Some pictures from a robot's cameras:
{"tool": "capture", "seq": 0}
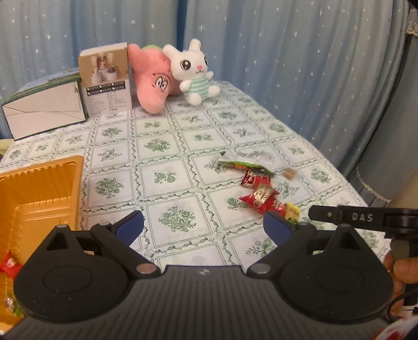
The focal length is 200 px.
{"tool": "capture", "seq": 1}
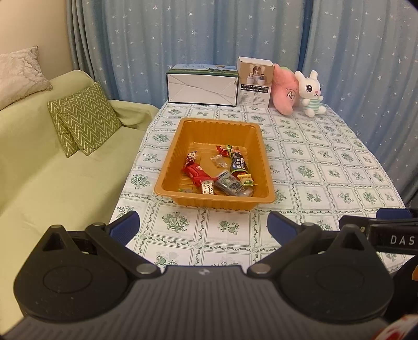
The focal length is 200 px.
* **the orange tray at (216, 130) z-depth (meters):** 0.528
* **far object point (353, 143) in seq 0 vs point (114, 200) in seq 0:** point (353, 143) in seq 0
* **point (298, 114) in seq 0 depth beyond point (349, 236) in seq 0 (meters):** 0.875
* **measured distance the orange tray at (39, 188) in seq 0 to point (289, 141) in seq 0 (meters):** 0.547
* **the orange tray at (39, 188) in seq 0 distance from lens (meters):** 0.250
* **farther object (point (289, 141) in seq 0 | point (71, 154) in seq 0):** point (289, 141) in seq 0
